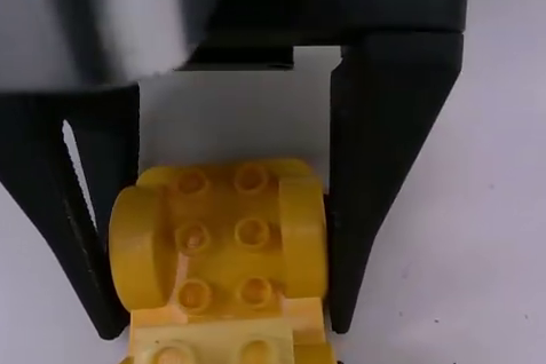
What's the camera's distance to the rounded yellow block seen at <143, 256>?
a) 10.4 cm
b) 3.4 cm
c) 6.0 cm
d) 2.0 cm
a
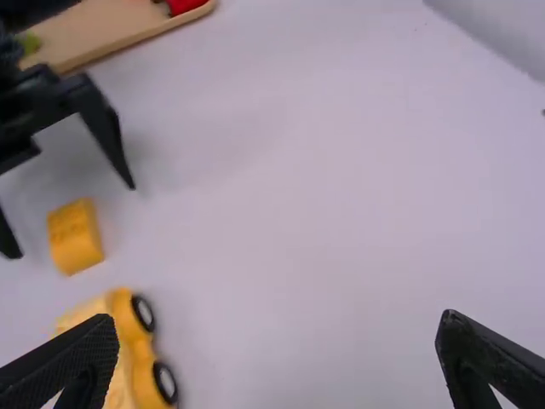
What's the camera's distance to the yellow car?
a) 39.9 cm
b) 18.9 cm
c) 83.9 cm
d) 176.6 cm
b
